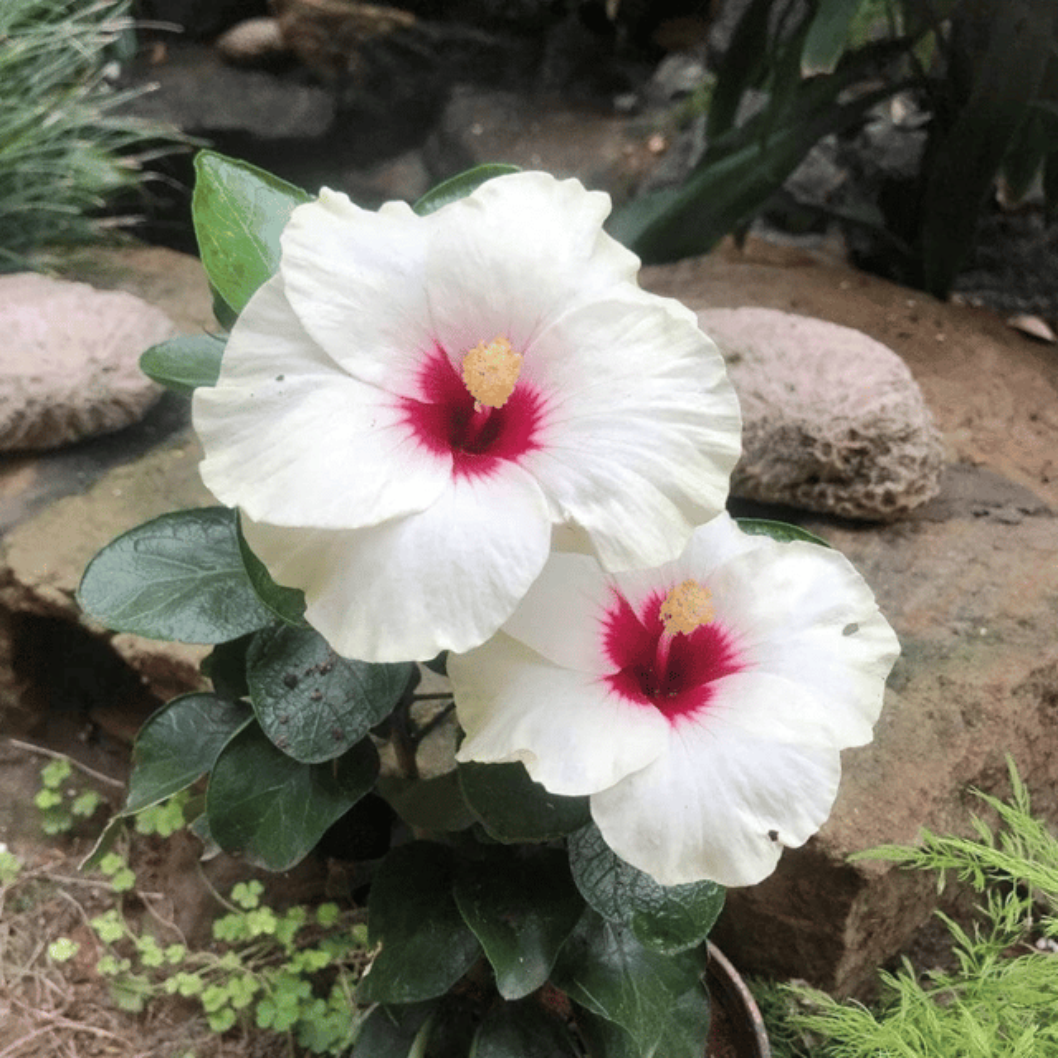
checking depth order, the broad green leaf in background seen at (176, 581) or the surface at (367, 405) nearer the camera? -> the surface at (367, 405)
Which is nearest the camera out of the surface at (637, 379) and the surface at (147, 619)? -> the surface at (637, 379)
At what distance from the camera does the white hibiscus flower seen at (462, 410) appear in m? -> about 0.448 m
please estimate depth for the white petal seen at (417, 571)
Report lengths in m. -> about 0.404 m
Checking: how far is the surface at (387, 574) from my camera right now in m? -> about 0.405 m
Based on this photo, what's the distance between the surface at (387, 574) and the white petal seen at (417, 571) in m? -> about 0.007 m
